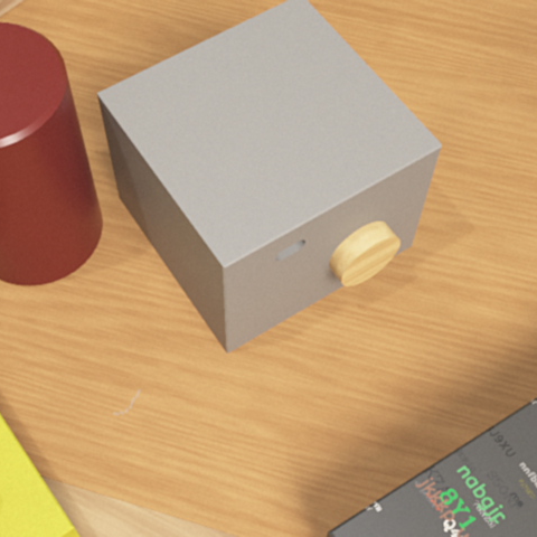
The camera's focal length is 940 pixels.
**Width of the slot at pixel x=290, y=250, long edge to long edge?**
roughly 0.5 centimetres

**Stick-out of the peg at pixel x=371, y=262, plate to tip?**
roughly 0.7 centimetres

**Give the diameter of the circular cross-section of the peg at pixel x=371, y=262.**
roughly 2.1 centimetres

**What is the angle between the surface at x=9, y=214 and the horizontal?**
roughly 90 deg

